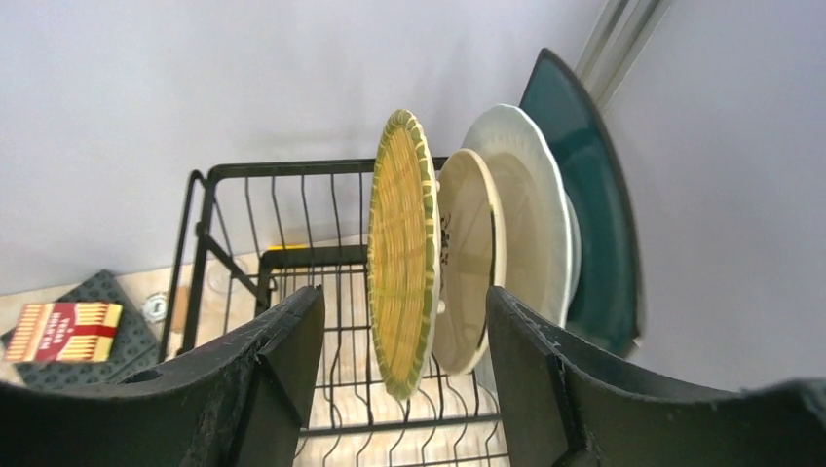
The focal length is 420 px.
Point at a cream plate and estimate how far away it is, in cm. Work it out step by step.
Location: (474, 248)
Opposite edges: (467, 371), (474, 151)
Span in pixels = √((474 − 467)² + (371 − 151)²) = 220 px
True span ≈ 12.9 cm
Depth = focal length × true span ÷ span in pixels = 420 × 12.9 ÷ 220 = 24.6 cm
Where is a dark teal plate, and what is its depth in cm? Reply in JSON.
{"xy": [606, 305], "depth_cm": 18.8}
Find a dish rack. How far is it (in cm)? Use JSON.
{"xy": [287, 199], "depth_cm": 49.1}
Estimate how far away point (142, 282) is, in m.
0.544
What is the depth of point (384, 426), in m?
0.272
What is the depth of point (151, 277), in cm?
54.9
